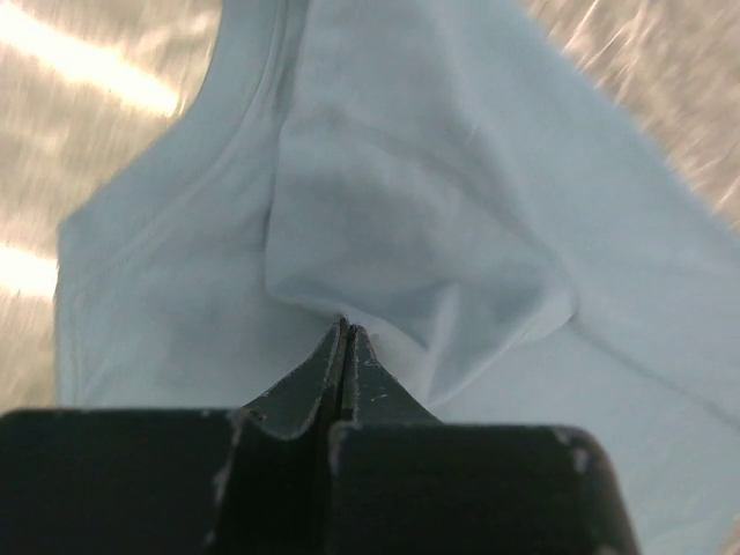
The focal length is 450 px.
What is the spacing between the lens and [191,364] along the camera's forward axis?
22.2 centimetres

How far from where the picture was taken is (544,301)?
29.4 centimetres

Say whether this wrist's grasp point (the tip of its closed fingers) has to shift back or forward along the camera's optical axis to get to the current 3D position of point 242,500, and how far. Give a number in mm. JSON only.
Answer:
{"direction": "back", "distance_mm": 111}

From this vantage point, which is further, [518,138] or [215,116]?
[518,138]

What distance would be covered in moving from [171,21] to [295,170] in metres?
0.08

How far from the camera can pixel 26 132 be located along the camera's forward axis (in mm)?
173

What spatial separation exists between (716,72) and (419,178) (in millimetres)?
238

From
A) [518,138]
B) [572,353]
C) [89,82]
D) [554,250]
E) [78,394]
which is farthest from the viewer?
[572,353]

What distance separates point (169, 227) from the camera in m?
0.20

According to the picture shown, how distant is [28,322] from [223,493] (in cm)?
20.6

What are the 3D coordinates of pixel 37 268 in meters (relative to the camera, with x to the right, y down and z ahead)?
(-0.138, -0.005, 0.186)

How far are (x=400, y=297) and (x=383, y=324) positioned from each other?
0.059ft

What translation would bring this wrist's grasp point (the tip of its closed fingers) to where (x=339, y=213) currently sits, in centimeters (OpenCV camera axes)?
(-0.9, -5.2, 8.1)

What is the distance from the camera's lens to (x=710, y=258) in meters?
0.36

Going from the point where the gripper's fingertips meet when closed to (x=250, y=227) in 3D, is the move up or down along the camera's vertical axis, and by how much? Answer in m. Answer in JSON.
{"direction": "up", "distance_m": 0.043}

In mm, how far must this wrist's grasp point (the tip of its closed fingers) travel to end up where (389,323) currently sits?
110

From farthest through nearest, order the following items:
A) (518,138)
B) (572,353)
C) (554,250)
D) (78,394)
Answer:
1. (572,353)
2. (554,250)
3. (518,138)
4. (78,394)

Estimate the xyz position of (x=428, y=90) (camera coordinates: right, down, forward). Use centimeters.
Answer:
(3.1, -9.7, 23.1)

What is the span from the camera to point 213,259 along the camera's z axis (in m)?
0.21

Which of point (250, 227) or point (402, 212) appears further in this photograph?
point (402, 212)

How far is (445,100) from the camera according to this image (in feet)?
0.77

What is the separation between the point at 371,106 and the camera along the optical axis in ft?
0.73

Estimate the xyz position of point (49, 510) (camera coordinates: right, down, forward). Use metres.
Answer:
(-0.021, 0.015, 0.030)

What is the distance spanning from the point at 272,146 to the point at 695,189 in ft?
1.02

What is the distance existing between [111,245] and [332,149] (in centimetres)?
10.9

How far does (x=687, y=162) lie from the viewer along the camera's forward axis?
0.32 metres

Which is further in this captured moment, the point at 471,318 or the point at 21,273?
the point at 471,318
